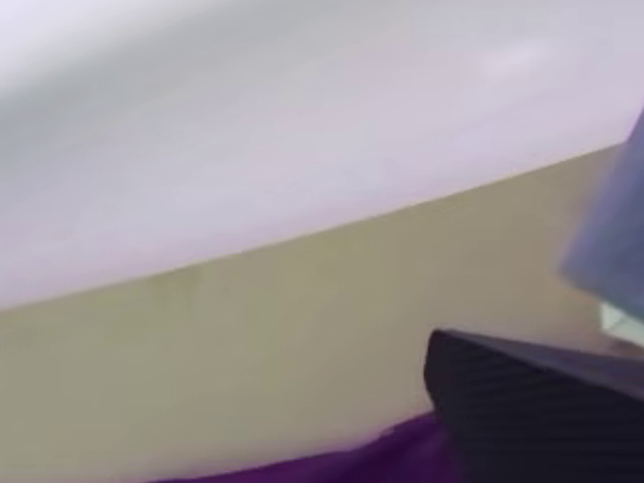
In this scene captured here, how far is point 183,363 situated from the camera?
1.627ft

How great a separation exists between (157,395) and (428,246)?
0.691ft

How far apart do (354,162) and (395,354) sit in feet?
0.646

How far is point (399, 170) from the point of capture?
1.942ft

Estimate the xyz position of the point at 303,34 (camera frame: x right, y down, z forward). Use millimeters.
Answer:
(-10, -135, 464)

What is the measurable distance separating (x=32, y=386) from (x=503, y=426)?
523 mm

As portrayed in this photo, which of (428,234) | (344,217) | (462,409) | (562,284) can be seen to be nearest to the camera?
(462,409)

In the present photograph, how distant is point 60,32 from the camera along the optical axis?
1.436 feet

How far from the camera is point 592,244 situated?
0.341 meters

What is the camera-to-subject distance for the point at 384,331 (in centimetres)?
44.9

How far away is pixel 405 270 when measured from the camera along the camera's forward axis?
462 mm

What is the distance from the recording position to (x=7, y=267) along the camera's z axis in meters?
0.688

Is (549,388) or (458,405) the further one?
(458,405)

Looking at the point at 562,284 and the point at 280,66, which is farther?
the point at 280,66

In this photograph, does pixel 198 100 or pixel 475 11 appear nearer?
pixel 475 11

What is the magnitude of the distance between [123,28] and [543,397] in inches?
16.57

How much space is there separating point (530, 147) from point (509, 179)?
0.133 m

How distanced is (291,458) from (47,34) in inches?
12.33

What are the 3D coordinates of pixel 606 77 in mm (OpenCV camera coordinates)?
(221, -119, 517)

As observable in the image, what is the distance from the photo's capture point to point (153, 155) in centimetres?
55.8

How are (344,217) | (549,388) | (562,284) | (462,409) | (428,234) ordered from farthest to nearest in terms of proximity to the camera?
1. (344,217)
2. (428,234)
3. (562,284)
4. (462,409)
5. (549,388)

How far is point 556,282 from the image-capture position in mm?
416

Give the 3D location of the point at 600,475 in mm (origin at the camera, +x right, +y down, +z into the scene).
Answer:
(30, 25, 71)
